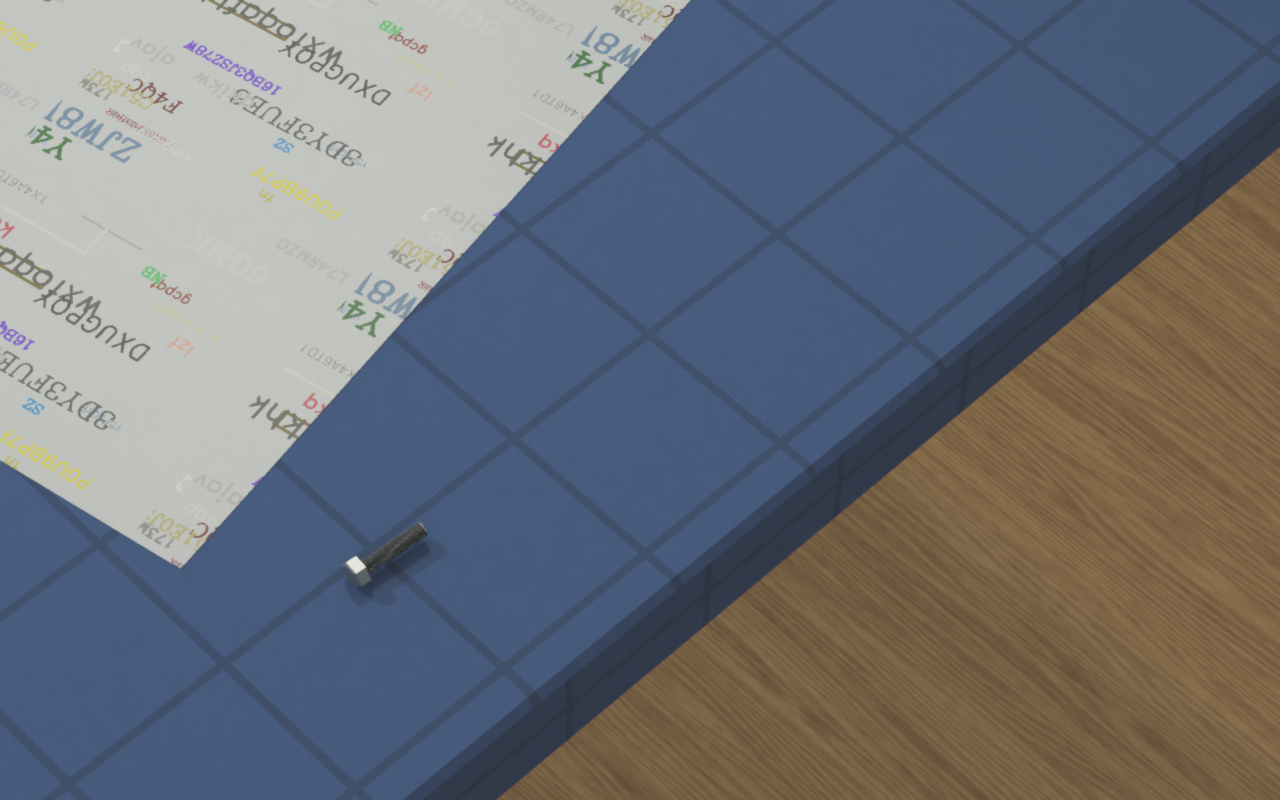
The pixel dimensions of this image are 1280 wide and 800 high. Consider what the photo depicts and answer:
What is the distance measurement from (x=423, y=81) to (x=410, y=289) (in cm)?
6.4

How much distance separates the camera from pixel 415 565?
29.91 inches

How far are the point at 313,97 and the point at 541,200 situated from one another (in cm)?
6.5

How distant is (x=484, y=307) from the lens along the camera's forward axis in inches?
31.57

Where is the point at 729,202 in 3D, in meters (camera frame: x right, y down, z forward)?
(0.022, -0.047, 0.821)

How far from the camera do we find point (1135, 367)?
187.3 centimetres

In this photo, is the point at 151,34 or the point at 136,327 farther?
the point at 151,34

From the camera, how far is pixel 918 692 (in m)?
1.751

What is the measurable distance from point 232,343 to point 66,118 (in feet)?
0.267

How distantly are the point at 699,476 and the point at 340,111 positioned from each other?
138 mm

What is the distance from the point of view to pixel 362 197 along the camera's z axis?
0.820m

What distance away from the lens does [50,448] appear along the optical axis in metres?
0.777

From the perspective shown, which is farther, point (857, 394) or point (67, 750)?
point (857, 394)

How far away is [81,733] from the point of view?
0.734 metres

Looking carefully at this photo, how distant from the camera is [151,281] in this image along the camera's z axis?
805mm

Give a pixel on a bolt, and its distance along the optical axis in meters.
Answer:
(382, 555), 0.756 meters

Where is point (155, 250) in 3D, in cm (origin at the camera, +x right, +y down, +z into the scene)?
(-11.5, -3.5, 81.0)

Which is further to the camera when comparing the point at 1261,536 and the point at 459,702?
the point at 1261,536
